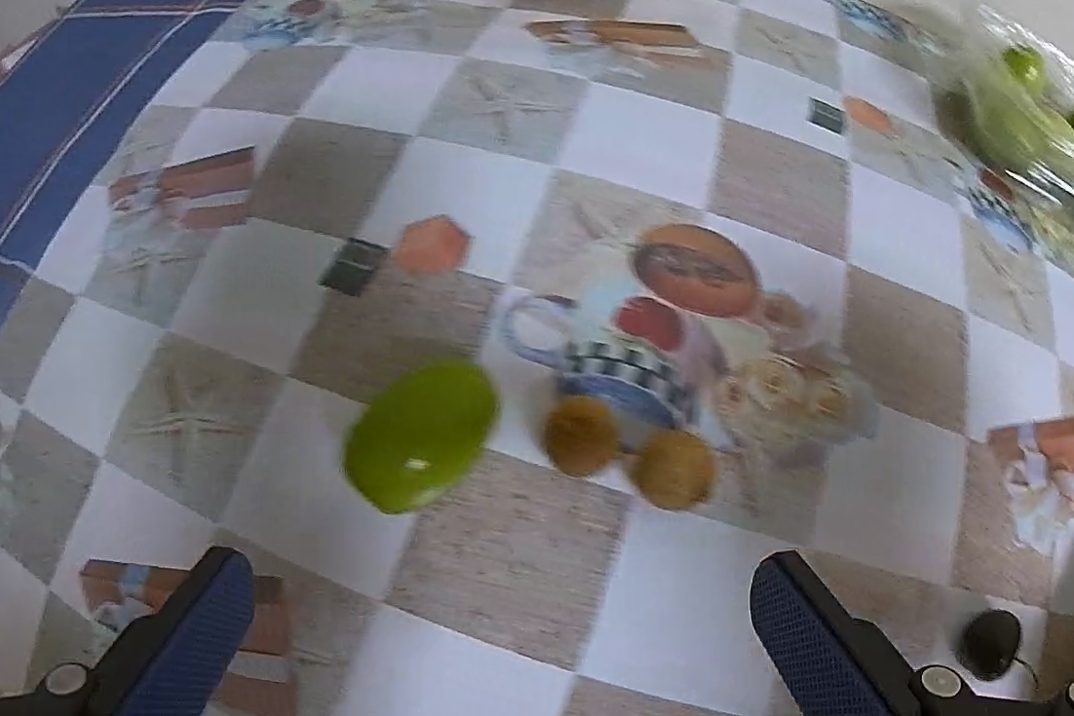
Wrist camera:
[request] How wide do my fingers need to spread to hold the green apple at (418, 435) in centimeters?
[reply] 3.6
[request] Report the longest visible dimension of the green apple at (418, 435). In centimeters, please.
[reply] 5.3
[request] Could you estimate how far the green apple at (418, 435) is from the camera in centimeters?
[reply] 17.1
